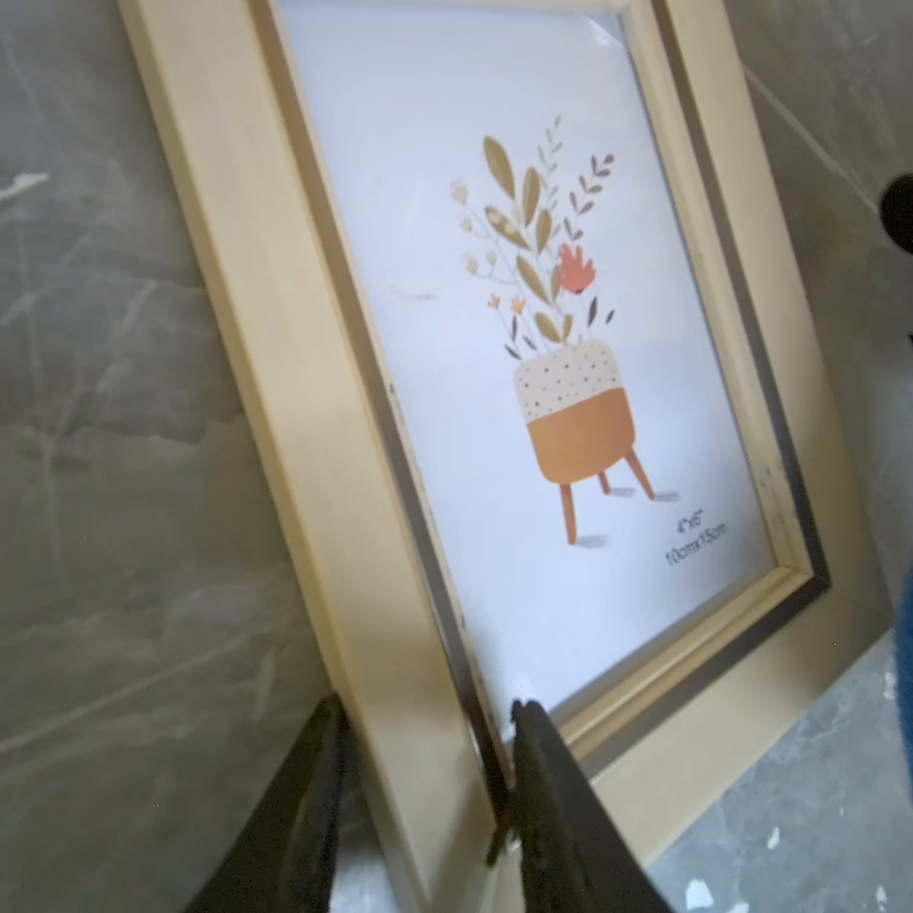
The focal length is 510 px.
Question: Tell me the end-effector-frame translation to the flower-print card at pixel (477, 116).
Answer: right by 1.4 centimeters, up by 9.8 centimeters, forward by 7.3 centimeters

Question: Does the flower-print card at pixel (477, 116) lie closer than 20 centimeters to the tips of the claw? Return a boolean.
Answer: true

